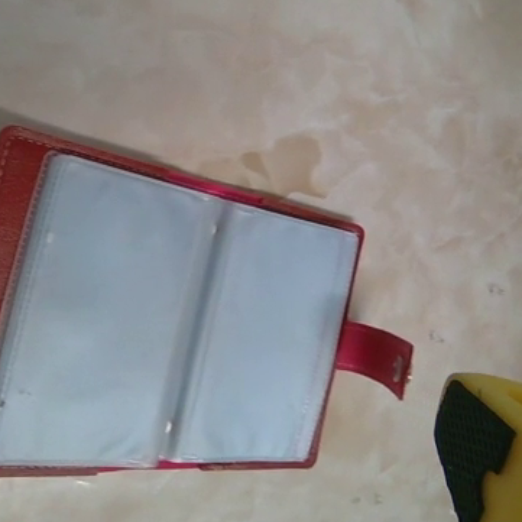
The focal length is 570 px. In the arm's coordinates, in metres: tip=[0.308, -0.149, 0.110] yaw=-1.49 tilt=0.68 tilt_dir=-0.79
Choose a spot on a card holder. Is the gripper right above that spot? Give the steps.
Card holder: pixel (159, 323)
Going straight down, the gripper lands at: (25, 296)
Error right in the image ~ 0.045 m
Error up in the image ~ -0.015 m
Image right, in the arm's axes = (cos(yaw), sin(yaw)) = (cos(-1.49), sin(-1.49)) = (0.081, -0.997)
Image up, in the arm's axes = (-sin(yaw), cos(yaw)) = (0.997, 0.081)
Move = error right * image right + error up * image up = 0.045 * (0.081, -0.997) + (-0.015) * (0.997, 0.081) = (-0.011, -0.046) m
New position = tip + move = (0.308, -0.149) + (-0.011, -0.046) = (0.297, -0.195) m
Length of the move = sqrt((-0.011)**2 + (-0.046)**2) = 0.047 m
Lined up (within 0.02 m)? 0.047 >= 0.02, so no
